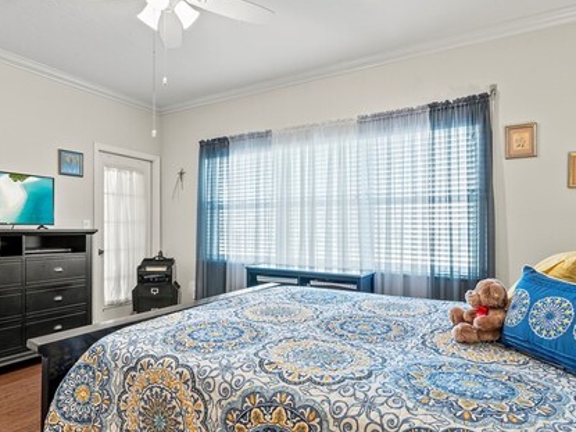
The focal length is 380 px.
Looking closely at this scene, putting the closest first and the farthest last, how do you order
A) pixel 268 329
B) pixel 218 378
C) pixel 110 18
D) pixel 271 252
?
pixel 218 378
pixel 268 329
pixel 110 18
pixel 271 252

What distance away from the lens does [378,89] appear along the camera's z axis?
366 centimetres

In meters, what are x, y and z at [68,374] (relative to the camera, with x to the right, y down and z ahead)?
(-0.78, 0.56, 1.23)

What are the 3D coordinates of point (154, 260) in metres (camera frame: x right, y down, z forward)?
(-1.58, 0.53, 4.27)

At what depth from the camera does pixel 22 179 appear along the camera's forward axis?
3058 mm

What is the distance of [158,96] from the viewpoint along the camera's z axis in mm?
4397

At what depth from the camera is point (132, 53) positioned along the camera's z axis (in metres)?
3.30

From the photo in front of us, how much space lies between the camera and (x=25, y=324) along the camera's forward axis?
9.31 ft

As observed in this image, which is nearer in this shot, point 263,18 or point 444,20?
point 263,18

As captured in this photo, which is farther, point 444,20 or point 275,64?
point 275,64

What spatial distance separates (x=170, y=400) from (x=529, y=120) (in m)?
3.23

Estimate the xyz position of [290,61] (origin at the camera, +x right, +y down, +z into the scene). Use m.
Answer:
(0.00, -1.44, 3.65)

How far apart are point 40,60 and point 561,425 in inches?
167

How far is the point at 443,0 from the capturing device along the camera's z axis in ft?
9.15

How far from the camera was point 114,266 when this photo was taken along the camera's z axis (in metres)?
4.24

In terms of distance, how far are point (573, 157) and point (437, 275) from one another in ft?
4.10

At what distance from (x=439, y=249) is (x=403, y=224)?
362mm

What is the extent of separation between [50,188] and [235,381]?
3110 mm

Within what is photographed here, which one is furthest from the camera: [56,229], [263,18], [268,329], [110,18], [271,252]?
[271,252]

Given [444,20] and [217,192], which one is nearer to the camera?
[444,20]

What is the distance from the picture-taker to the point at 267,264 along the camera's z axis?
4.07m

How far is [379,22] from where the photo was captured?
120 inches

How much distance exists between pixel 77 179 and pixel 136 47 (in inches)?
60.4
